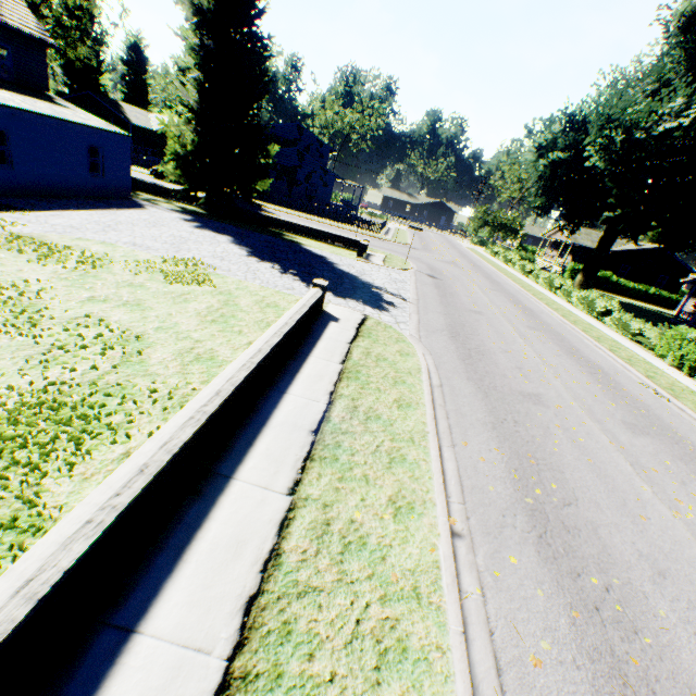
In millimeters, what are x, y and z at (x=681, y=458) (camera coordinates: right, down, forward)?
(7932, 2627, 8281)

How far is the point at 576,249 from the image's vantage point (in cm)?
5350

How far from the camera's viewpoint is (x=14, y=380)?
5.29m

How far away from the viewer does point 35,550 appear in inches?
103

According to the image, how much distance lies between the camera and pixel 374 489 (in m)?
4.93

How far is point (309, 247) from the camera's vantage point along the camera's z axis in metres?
21.4

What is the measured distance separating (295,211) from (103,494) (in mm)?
39382

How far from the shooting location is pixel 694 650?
4.04m

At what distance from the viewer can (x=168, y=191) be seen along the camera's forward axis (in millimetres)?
24844

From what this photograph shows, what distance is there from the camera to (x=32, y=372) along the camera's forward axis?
218 inches

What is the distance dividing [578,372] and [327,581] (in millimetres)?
12013

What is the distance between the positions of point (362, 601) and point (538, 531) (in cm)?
310

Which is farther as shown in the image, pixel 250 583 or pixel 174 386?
pixel 174 386

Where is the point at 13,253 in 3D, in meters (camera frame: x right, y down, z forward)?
(-9.17, -2.58, 9.55)

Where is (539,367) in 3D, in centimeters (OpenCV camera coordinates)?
(645, 64, 1170)

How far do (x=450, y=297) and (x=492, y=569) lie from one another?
1529 centimetres

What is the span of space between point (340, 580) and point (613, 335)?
21.8 m

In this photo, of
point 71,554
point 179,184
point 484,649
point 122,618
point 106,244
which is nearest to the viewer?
point 71,554

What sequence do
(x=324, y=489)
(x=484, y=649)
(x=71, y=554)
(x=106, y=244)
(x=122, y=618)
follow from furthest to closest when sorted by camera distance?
1. (x=106, y=244)
2. (x=324, y=489)
3. (x=484, y=649)
4. (x=122, y=618)
5. (x=71, y=554)

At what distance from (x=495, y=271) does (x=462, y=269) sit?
6.88m

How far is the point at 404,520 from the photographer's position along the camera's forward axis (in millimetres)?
4574

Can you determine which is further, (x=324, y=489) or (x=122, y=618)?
(x=324, y=489)

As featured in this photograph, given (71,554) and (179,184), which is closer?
(71,554)
